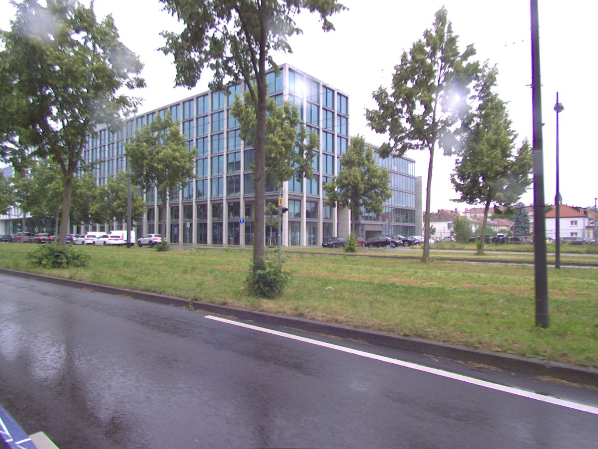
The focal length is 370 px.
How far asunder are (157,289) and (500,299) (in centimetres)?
831

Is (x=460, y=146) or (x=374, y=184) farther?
(x=374, y=184)

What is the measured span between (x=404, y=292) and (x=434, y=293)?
0.71 m

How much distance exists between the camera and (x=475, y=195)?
26.3 meters

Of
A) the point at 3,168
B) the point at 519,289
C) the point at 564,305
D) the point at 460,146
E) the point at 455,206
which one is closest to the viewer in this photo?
the point at 564,305

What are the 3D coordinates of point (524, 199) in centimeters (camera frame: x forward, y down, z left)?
(2425, -154, -1437)

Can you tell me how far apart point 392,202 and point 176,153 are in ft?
59.0

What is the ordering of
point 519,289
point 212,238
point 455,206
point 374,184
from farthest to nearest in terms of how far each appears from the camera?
1. point 212,238
2. point 374,184
3. point 455,206
4. point 519,289

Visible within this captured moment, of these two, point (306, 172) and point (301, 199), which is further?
point (301, 199)

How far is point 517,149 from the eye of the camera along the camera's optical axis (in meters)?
24.5

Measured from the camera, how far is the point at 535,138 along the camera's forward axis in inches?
187

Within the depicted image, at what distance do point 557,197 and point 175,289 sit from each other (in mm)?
13612

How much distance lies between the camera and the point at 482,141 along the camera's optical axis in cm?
1635

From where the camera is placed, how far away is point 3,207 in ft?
165

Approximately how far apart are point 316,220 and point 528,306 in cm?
5172

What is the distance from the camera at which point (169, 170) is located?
2594cm

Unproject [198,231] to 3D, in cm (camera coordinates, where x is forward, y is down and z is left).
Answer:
(6465, 113, 1760)

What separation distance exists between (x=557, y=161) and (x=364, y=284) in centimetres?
878

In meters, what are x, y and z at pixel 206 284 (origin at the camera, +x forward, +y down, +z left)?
(11.40, 1.78, 2.86)

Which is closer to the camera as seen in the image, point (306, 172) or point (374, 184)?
point (306, 172)

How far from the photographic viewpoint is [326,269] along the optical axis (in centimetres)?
1722

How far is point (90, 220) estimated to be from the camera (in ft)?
199

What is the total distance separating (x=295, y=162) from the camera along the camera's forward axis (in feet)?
70.8
